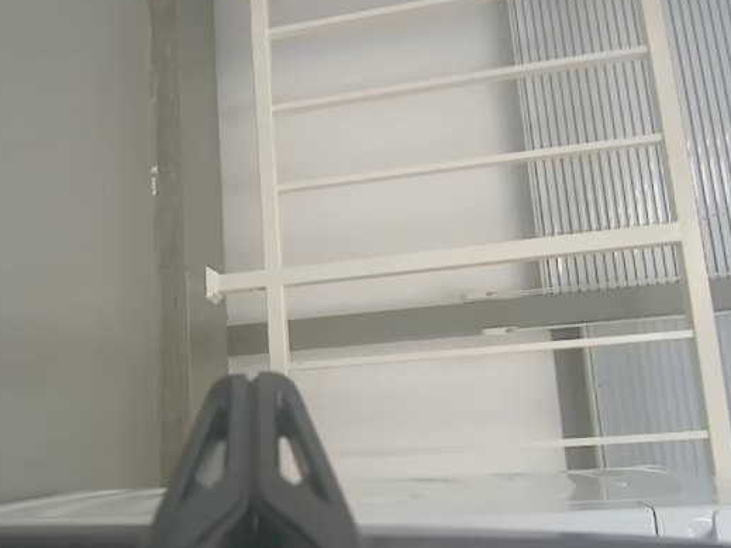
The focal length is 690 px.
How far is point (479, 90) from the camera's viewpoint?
1221mm

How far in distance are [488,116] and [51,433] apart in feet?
2.83

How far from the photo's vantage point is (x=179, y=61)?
1154mm

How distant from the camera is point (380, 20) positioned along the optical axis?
125.8cm

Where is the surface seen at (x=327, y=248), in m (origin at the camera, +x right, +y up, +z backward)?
(-0.068, 0.043, -1.216)

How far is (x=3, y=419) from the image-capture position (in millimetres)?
737

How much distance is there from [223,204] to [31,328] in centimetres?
49.6

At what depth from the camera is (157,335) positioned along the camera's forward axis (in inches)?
43.20

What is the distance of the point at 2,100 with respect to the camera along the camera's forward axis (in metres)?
0.79

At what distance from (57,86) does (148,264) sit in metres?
0.34

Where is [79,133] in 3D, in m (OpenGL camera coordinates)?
(-0.415, 0.205, -0.956)

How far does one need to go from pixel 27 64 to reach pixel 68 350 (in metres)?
0.38

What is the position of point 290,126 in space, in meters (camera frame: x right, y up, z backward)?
(-0.137, 0.271, -1.259)

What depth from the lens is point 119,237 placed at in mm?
1044

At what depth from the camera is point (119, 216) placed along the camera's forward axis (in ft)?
3.45

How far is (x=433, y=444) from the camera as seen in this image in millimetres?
1142
